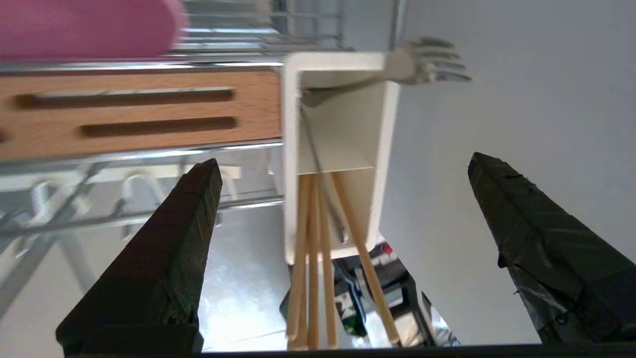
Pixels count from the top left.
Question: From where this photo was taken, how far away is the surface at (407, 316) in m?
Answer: 0.949 m.

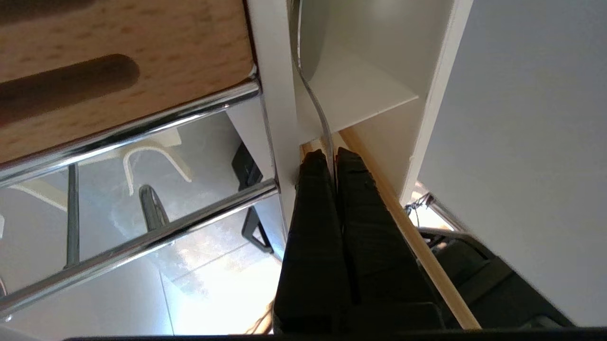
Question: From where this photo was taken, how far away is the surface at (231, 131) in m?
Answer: 0.815 m.

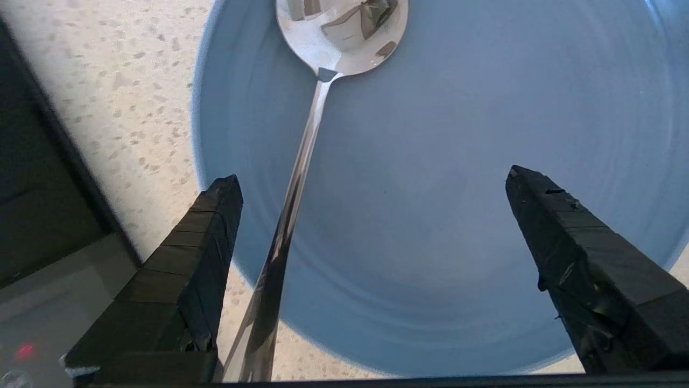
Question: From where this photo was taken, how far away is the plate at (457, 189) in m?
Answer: 0.163 m.

